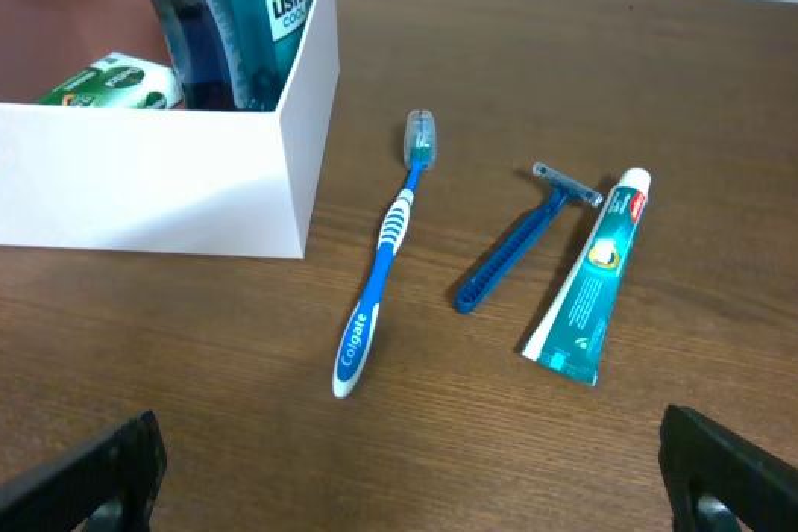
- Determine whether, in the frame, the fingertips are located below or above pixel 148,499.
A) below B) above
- B
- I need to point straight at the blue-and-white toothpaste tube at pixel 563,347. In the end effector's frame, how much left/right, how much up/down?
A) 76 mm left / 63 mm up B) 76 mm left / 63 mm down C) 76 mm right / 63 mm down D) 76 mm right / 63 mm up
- C
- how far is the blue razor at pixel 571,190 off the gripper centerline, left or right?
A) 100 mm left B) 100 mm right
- B
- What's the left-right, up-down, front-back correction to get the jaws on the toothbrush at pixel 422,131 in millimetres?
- 13 mm right / 15 mm up / 240 mm forward
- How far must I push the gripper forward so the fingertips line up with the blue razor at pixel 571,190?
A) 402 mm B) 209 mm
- B
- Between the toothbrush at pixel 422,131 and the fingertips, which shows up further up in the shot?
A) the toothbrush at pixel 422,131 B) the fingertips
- A
